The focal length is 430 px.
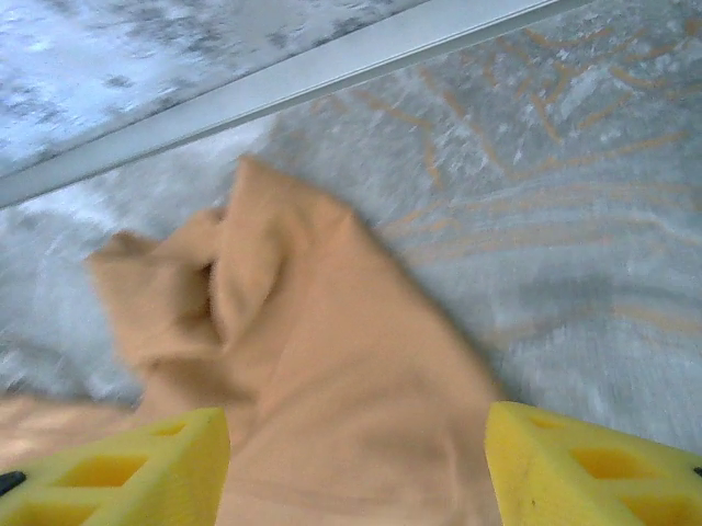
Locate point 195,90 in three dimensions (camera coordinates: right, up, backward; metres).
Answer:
(-0.084, 0.093, -0.228)

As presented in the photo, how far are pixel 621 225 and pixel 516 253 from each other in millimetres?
33

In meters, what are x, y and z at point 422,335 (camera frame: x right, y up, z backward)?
(0.026, -0.027, -0.159)

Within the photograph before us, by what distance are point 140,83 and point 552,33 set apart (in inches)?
7.66

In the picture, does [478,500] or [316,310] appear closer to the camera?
[478,500]

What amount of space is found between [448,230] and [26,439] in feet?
0.91

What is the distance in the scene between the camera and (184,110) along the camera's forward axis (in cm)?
22.3

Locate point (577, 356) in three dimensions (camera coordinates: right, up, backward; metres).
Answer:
(0.072, -0.030, -0.137)

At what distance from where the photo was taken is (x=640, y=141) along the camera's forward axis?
13.4 centimetres

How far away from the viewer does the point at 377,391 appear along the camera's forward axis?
16.5 cm

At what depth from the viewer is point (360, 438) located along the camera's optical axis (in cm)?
16.6

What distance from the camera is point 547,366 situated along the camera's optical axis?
0.461 feet

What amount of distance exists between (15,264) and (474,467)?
0.30 m

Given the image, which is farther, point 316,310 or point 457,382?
point 316,310

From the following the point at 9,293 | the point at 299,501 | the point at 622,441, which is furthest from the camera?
the point at 9,293

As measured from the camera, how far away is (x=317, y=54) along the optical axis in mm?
190

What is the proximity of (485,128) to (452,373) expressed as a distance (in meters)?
0.09

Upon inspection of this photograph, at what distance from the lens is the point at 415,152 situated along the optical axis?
165 mm

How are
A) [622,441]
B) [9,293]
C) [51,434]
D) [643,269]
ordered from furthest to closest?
[9,293], [51,434], [643,269], [622,441]

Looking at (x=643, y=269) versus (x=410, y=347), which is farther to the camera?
(x=410, y=347)

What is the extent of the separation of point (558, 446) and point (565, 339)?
0.08m

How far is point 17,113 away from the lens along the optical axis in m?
0.23

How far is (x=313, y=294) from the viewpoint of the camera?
180 mm
